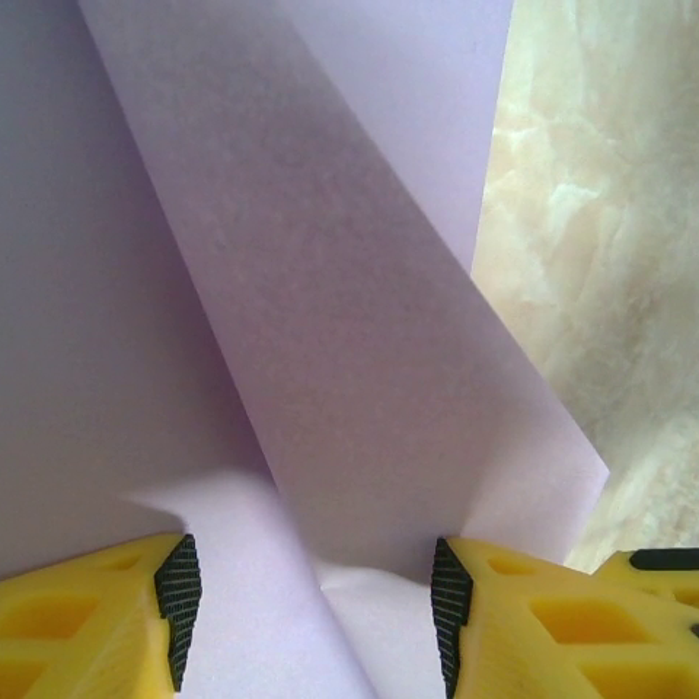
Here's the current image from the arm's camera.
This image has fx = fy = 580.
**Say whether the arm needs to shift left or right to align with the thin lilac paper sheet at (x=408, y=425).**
right

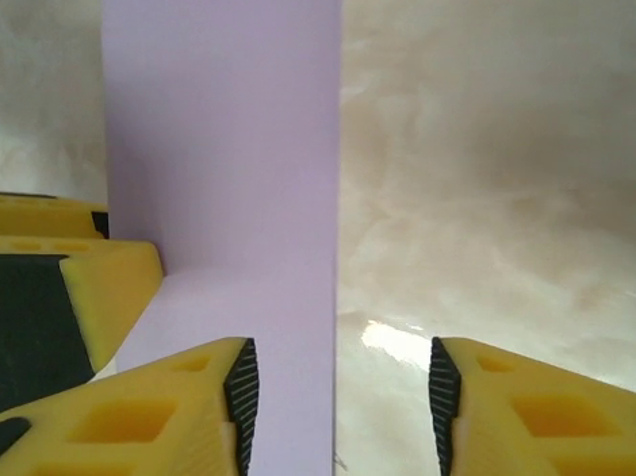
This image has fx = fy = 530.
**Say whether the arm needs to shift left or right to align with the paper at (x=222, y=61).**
left

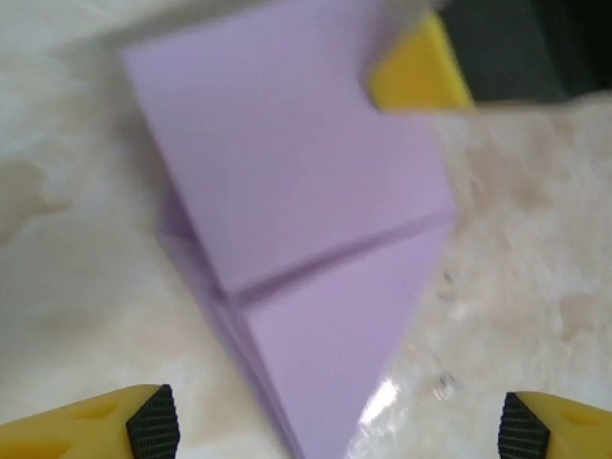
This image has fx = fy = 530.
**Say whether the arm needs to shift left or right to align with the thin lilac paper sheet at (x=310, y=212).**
left

